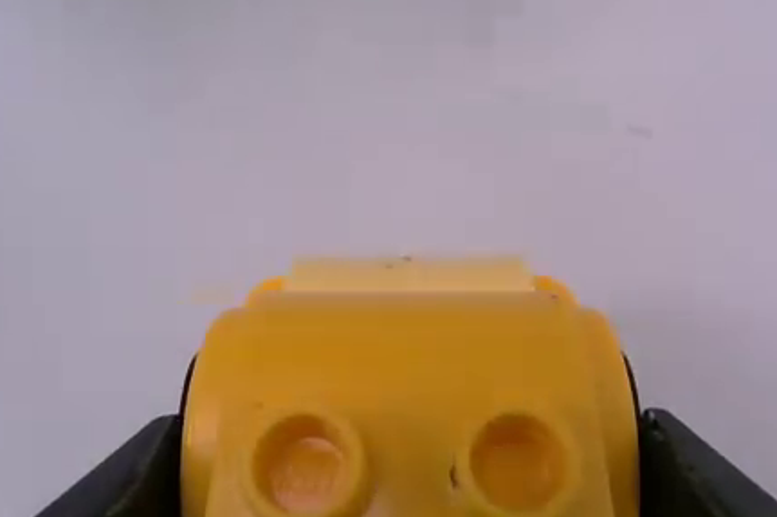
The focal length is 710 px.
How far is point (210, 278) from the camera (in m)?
0.151
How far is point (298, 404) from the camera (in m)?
0.062
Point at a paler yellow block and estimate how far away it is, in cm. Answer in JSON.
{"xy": [410, 431], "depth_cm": 6.4}
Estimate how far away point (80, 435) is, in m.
0.138
